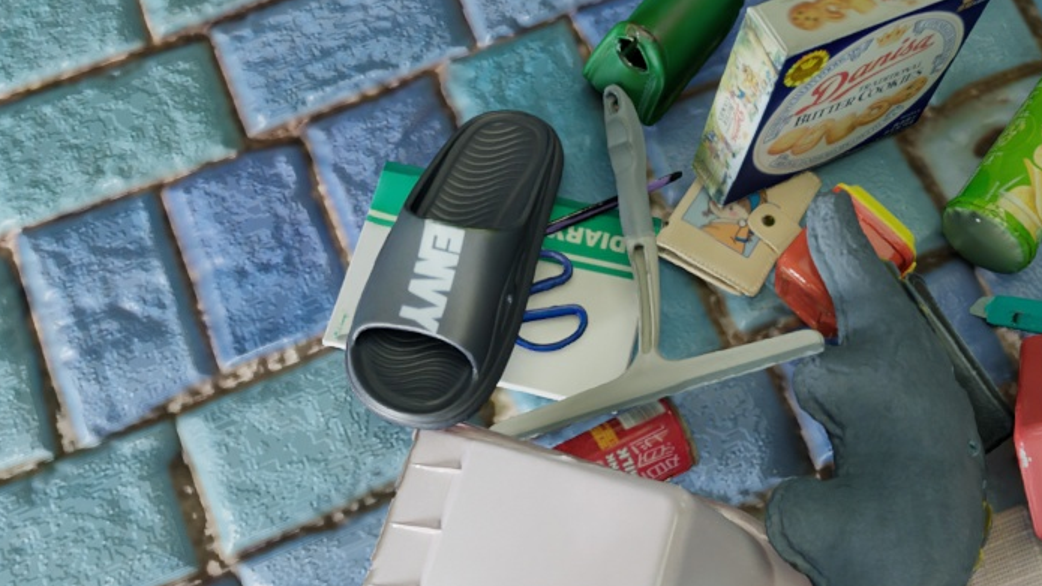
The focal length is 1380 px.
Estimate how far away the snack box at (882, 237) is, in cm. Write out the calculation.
Edges: (890, 210), (794, 313)
Actual size ≈ 9.6 cm
Size in pixels = √((890 − 794)² + (313 − 210)²) = 141 px
Depth = focal length × actual size ÷ size in pixels = 1380 × 9.6 ÷ 141 = 94.0 cm
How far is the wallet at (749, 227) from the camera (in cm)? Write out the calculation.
Edges: (811, 172), (730, 293)
Actual size ≈ 10.5 cm
Size in pixels = √((811 − 730)² + (293 − 172)²) = 146 px
Depth = focal length × actual size ÷ size in pixels = 1380 × 10.5 ÷ 146 = 99.2 cm
